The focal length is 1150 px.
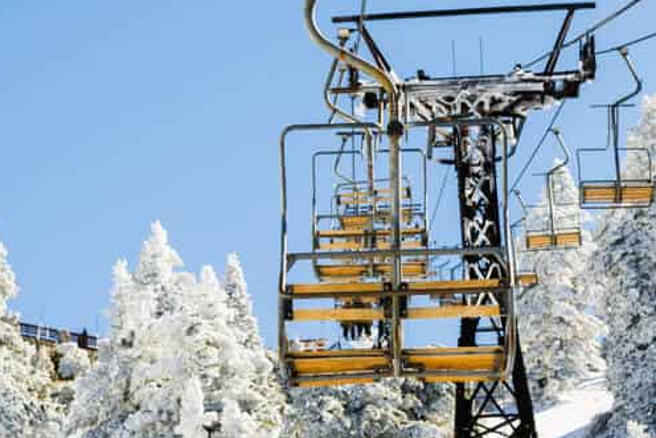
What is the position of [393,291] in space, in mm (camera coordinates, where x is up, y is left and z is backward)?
(-516, -462, -8133)

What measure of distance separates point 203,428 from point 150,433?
139 cm

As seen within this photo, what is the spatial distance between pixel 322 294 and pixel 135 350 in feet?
54.6

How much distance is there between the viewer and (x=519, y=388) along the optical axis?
14090 mm

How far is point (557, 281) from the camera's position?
53311 mm

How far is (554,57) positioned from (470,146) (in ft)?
5.21

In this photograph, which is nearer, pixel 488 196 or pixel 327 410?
pixel 488 196

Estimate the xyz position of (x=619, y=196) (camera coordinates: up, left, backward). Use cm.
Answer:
(28, -371, -1486)

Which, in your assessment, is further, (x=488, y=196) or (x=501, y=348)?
(x=488, y=196)

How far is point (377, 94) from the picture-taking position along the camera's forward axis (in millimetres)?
13812

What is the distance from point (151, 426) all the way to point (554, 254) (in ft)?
111

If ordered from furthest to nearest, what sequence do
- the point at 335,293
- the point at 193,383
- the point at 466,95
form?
1. the point at 193,383
2. the point at 466,95
3. the point at 335,293

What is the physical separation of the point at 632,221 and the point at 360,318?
3242 cm

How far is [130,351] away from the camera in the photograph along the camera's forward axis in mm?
24612

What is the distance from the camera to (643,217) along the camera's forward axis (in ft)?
130

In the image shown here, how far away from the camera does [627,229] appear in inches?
1558

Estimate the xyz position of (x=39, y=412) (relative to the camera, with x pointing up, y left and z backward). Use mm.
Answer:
(-7084, 10617, -41360)

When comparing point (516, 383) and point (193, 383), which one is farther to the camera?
point (193, 383)

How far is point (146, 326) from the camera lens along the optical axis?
2463 centimetres

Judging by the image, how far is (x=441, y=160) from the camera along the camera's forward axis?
47.9ft

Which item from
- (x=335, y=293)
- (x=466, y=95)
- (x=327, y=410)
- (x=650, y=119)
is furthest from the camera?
(x=650, y=119)

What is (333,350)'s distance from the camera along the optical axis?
352 inches

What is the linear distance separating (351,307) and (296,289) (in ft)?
5.66
